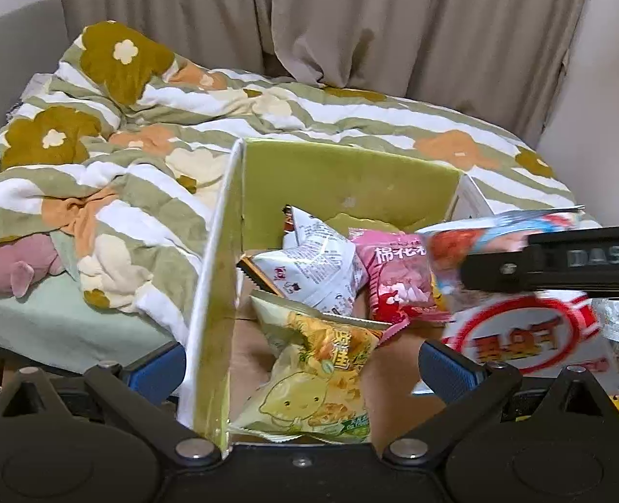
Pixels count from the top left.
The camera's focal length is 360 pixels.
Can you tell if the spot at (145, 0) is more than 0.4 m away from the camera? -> Yes.
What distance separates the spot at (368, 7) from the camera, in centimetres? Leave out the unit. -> 101.0
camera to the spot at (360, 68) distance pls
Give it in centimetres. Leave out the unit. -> 120.4
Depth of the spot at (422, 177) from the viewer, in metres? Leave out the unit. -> 0.364
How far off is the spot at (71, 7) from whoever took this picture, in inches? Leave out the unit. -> 37.6
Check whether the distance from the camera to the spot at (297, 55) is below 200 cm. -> Yes.
